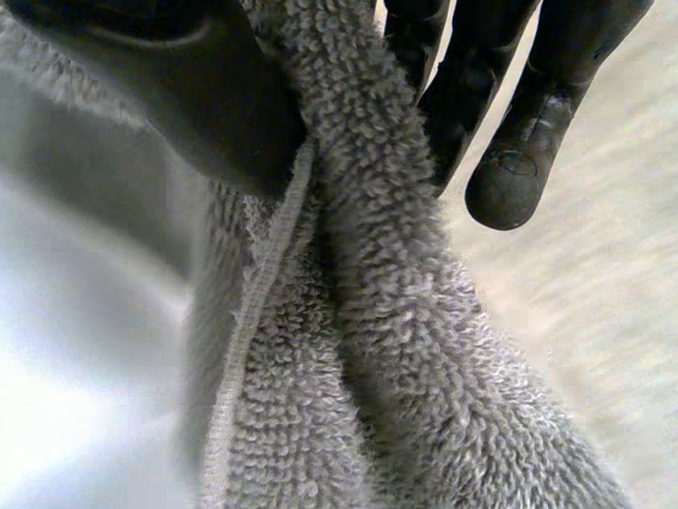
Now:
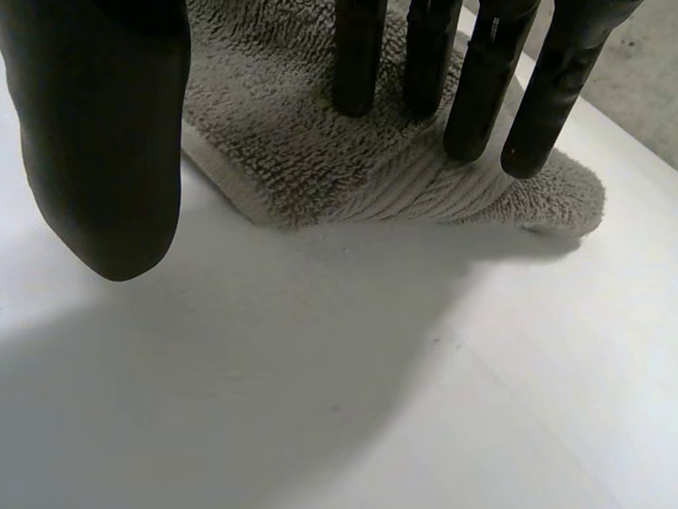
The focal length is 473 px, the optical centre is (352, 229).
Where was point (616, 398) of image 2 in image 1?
out of view
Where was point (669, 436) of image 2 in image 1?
out of view
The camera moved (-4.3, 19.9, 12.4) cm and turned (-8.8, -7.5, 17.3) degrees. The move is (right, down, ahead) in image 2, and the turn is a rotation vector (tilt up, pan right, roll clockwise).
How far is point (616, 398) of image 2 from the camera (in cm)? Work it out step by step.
Match in image 1: out of view, so can't triangulate
Depth: about 17.7 cm
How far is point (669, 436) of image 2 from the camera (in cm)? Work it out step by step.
Match in image 1: out of view, so can't triangulate
Depth: about 17.7 cm
